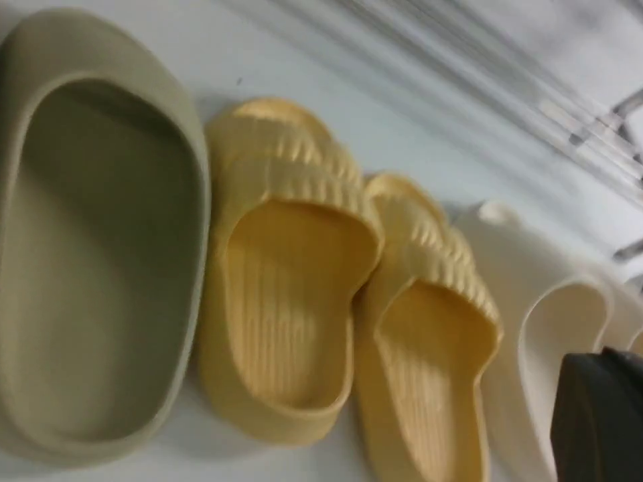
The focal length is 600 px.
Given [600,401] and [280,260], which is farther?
[280,260]

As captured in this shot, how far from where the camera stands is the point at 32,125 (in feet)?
0.962

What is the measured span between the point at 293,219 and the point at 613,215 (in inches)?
22.35

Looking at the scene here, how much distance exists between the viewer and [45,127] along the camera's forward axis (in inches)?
11.66

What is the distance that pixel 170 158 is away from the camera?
30.9 centimetres

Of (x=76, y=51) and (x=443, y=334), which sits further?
(x=443, y=334)

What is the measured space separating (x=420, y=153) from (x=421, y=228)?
0.183 meters

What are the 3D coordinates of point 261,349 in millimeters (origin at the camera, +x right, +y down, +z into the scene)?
(-31, 56, 312)

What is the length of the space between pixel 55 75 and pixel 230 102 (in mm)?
181

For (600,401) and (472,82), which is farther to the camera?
(472,82)

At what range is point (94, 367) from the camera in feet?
0.864

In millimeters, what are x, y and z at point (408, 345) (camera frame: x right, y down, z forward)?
(54, 65, 372)

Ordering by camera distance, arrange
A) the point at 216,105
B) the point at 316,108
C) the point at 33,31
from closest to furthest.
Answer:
the point at 33,31, the point at 216,105, the point at 316,108

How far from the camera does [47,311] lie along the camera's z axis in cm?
26.4

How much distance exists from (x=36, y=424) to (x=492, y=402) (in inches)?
10.96

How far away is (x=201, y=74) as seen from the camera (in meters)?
0.427

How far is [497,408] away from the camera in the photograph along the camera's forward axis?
39.6 centimetres

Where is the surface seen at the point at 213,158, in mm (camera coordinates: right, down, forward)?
(-64, -48, 363)

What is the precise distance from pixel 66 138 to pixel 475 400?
0.273 metres

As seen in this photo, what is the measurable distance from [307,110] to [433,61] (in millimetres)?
269

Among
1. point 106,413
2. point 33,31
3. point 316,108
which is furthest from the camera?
point 316,108

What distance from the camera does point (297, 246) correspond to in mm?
367

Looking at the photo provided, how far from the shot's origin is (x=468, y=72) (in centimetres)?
68.6
